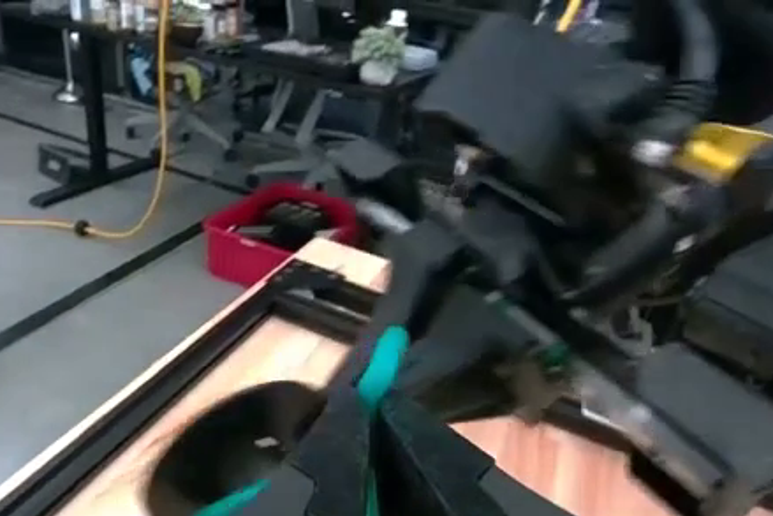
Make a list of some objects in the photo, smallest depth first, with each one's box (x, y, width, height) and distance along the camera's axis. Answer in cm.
- green potted plant: [352, 26, 53, 60]; 162.7 cm
- red plastic bin: [204, 183, 155, 104]; 212.1 cm
- black office chair: [125, 56, 118, 106]; 328.6 cm

